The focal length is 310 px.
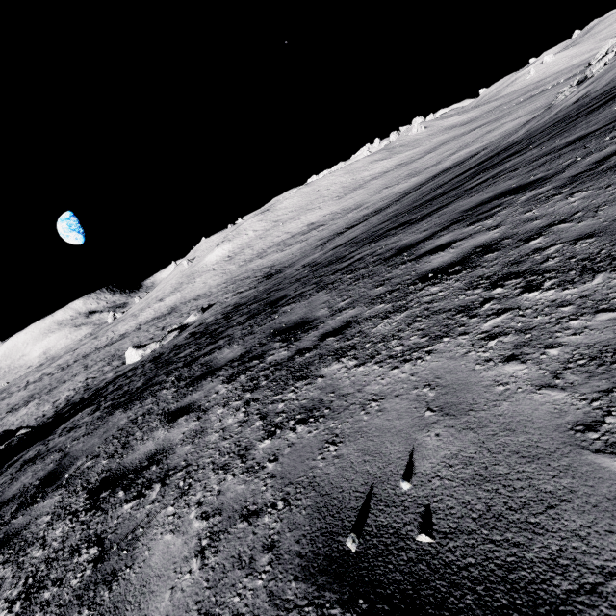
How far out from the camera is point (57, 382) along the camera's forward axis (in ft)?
138

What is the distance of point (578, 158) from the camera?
173 inches

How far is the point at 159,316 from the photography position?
172 feet

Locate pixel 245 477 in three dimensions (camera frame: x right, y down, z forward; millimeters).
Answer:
(-394, 1078, 1954)

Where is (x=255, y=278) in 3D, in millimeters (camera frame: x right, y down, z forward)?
(-5839, -3267, 34281)

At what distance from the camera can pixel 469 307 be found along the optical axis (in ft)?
7.70

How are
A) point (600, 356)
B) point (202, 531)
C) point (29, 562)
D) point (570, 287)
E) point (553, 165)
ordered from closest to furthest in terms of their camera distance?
point (600, 356), point (202, 531), point (570, 287), point (29, 562), point (553, 165)

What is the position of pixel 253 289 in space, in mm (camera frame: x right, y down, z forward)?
(-4442, -1533, 25156)

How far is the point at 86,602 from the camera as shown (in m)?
1.73

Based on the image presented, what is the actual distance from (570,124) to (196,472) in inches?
449

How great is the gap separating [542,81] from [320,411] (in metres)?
114

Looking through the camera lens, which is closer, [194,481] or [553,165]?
[194,481]

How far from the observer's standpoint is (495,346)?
1.78m

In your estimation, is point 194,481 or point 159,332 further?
point 159,332

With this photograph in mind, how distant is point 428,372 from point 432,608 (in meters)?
1.17

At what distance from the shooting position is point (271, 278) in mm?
24375

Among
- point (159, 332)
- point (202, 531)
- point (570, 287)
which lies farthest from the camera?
point (159, 332)

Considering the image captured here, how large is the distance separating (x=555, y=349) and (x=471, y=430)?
62 centimetres

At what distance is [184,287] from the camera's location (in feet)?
222

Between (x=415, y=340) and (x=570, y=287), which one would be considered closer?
(x=570, y=287)

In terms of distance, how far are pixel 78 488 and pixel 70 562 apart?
1600mm

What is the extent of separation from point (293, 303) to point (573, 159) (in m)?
5.28

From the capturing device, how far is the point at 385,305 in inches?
133
